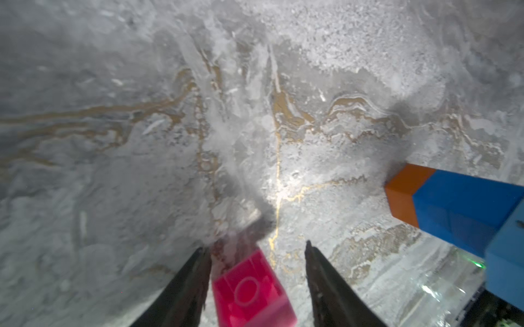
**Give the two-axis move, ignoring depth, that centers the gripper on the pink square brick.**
0.003 m left, 0.005 m down

